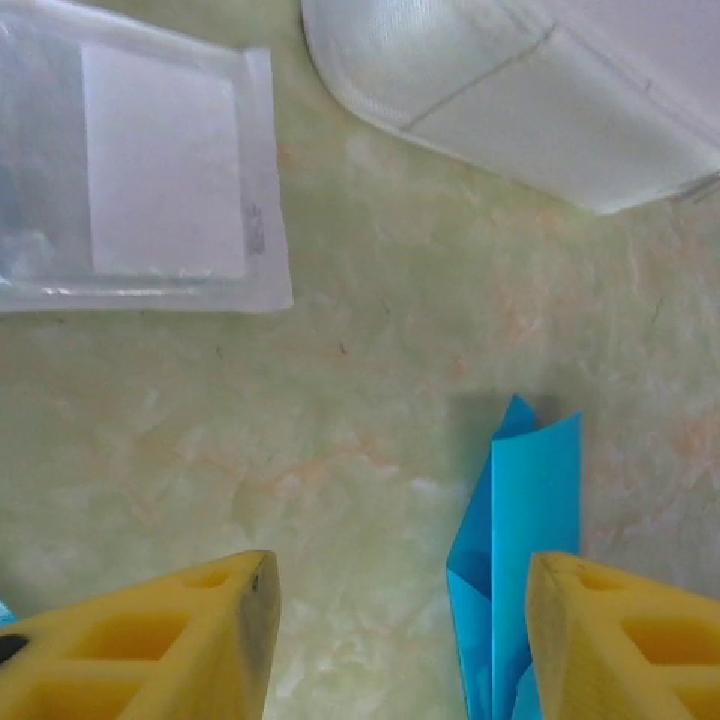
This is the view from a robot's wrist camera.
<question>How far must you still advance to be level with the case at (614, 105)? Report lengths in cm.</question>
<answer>20.5 cm.</answer>
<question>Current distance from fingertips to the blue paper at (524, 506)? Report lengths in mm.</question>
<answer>193 mm.</answer>
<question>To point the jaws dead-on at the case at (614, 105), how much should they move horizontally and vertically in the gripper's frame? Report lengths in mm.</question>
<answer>Right 88 mm, up 45 mm.</answer>
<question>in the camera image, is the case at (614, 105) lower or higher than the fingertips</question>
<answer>Higher.</answer>
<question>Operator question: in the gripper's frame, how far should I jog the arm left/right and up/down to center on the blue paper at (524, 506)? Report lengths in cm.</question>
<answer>Right 5.6 cm, down 12.1 cm.</answer>
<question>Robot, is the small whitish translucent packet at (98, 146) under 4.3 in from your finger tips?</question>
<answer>No.</answer>
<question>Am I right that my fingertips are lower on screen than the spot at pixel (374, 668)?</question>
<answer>No.</answer>
